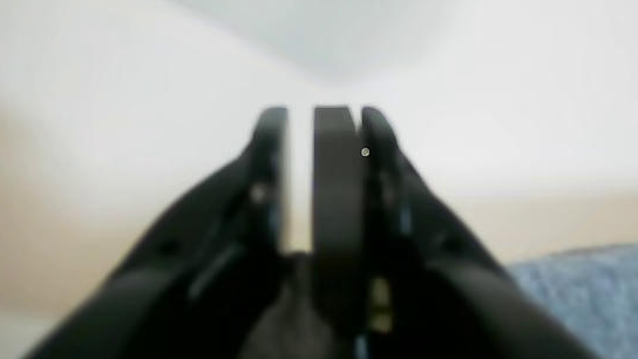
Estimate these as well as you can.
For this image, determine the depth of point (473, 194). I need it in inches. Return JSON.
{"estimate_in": 8.6}
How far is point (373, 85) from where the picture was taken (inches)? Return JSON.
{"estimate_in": 8.9}
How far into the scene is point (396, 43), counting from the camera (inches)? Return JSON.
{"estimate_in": 9.1}
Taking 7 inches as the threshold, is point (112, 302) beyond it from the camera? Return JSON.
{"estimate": false}
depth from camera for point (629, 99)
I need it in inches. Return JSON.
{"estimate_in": 9.1}
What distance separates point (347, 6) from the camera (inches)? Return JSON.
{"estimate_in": 9.2}
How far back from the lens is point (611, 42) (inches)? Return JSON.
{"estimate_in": 9.3}
